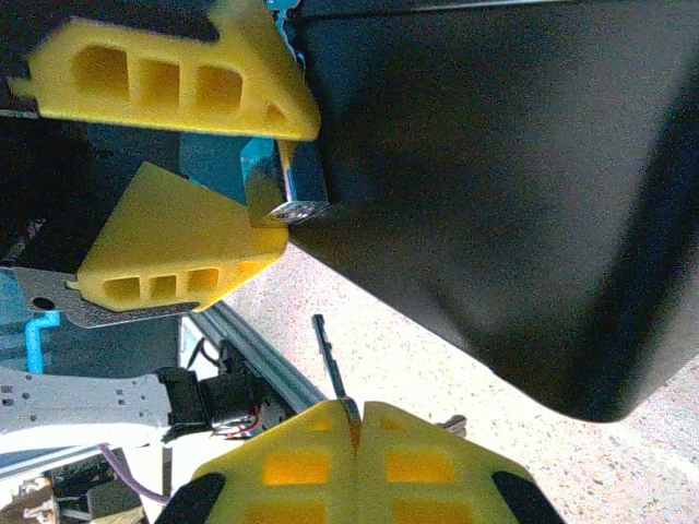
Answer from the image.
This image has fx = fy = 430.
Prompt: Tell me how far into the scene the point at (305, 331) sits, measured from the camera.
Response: Roughly 47.8 cm

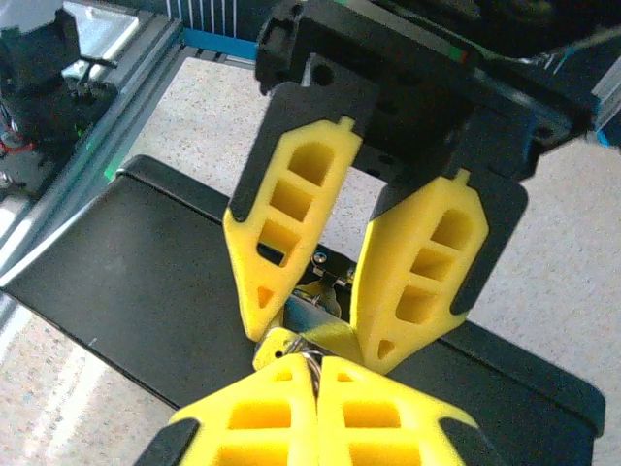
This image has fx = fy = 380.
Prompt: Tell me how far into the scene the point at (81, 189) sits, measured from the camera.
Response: Roughly 41.3 cm

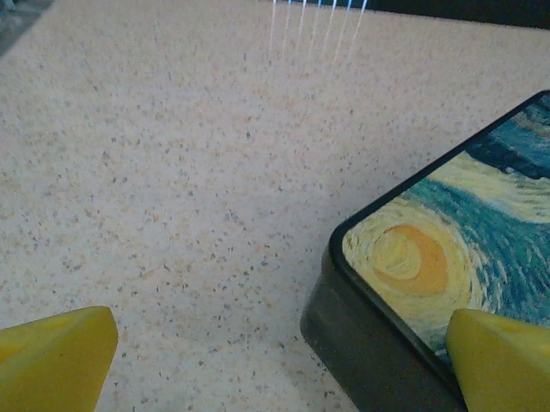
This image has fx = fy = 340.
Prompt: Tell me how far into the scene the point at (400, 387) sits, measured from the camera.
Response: Roughly 11.1 cm

